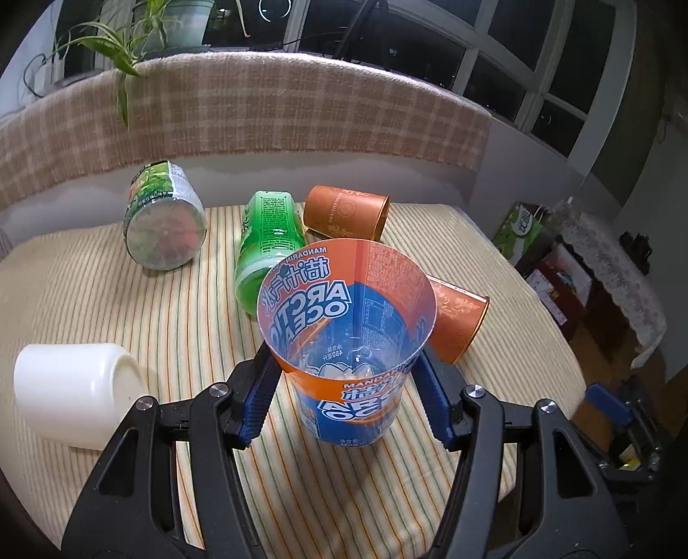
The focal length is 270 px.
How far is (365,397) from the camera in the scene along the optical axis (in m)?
0.086

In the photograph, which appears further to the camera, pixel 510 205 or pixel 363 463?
pixel 510 205

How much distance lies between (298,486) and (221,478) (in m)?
0.129

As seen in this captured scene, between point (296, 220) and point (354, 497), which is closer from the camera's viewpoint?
point (354, 497)

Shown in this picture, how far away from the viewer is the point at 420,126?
0.364 meters

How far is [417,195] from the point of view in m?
0.482

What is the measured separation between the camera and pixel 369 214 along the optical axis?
0.850 ft

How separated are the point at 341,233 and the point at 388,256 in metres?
0.164

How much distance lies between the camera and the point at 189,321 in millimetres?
194

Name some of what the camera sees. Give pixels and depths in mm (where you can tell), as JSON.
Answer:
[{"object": "orange-and-blue Arctic Ocean cup", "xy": [350, 404], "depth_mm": 90}, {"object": "white cup", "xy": [72, 389]}, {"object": "clear printed cup", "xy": [164, 221]}, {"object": "green cup", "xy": [269, 240], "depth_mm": 197}]

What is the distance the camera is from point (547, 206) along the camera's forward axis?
2.433ft

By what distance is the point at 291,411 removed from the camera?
6.65 inches

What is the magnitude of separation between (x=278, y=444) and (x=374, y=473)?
0.233 feet

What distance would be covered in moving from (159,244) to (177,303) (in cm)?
5.6

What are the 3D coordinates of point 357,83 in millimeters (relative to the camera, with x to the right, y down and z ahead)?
(16, -245, 280)

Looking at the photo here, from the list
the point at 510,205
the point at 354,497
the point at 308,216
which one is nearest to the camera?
the point at 354,497

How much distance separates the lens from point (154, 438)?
0.163 ft

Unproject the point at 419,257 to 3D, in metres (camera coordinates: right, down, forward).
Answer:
(0.095, -0.019, 0.327)
